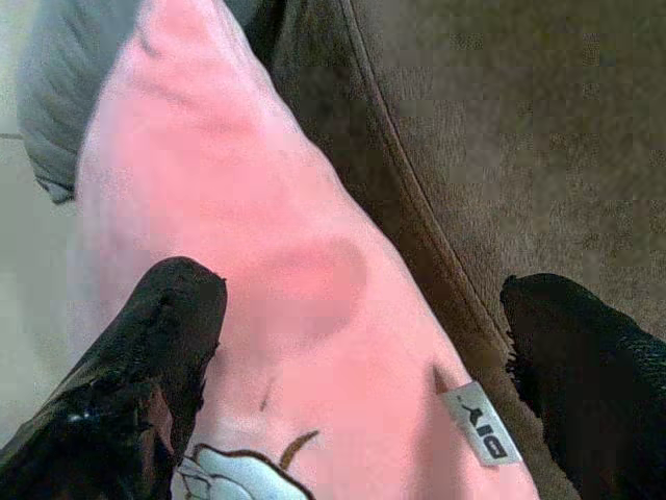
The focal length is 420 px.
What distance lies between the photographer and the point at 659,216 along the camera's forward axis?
0.530 feet

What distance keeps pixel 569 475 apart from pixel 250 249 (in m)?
0.108

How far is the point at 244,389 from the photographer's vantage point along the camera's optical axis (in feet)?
0.430

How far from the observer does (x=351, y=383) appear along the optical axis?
0.132 meters

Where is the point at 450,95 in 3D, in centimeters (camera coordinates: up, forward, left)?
(6.2, 17.4, -4.8)

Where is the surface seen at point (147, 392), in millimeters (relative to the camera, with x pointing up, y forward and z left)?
(-21, 61, 27)

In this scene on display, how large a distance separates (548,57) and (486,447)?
14.4 centimetres

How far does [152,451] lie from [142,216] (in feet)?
0.375

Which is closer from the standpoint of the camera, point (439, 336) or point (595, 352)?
point (595, 352)

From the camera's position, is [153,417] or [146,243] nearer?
[153,417]

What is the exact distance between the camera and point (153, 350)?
0.220 feet

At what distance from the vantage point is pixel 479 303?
0.174 m

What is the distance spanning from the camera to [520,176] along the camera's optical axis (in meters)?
0.169

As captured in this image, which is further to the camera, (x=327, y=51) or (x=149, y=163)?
(x=327, y=51)

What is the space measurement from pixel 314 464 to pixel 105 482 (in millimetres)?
80

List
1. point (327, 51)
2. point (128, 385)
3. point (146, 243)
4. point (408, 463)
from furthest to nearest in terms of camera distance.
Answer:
point (327, 51)
point (146, 243)
point (408, 463)
point (128, 385)

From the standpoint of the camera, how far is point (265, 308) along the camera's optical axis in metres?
0.138

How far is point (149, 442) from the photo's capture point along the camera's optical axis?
0.061 metres

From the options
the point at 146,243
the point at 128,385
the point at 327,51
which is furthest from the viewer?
the point at 327,51

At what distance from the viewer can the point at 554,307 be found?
0.269ft

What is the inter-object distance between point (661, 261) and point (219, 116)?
17.8cm

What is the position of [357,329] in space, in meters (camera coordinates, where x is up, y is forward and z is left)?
(-0.027, 0.138, -0.008)

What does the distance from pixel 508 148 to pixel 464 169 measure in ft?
0.061
